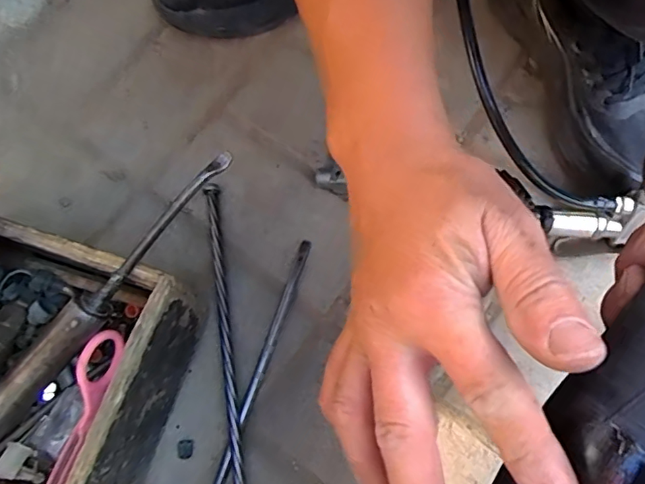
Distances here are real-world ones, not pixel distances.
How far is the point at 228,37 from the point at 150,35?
7.4cm

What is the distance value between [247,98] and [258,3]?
0.084 m

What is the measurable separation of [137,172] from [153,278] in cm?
16.3

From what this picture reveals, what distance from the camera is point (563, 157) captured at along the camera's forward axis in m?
0.430

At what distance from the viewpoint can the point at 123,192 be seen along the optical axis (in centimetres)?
45.6

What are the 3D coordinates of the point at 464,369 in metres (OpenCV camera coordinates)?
(0.048, 0.043, 0.173)

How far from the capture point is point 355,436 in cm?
20.3

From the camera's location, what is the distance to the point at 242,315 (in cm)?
41.5

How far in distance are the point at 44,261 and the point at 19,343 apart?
0.063m

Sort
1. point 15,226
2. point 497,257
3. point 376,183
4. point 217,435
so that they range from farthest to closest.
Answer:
point 217,435 → point 15,226 → point 376,183 → point 497,257

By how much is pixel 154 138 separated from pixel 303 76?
0.478 feet

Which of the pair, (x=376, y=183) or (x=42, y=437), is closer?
(x=376, y=183)

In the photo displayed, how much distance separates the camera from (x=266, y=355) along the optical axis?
407 millimetres

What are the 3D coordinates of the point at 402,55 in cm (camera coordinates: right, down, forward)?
(3.5, -8.2, 22.8)

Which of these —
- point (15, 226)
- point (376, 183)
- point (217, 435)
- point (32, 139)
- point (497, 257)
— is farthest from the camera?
point (32, 139)

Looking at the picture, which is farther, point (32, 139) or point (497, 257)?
point (32, 139)

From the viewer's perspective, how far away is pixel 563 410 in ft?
0.585

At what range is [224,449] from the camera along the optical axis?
0.391 metres

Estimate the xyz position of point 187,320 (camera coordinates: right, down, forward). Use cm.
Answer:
(-9.6, 5.6, 37.0)

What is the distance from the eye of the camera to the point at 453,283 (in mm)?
179

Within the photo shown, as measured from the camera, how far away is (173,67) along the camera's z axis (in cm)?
49.1

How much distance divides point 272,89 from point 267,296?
18.8 cm

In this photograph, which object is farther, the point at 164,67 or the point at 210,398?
the point at 164,67
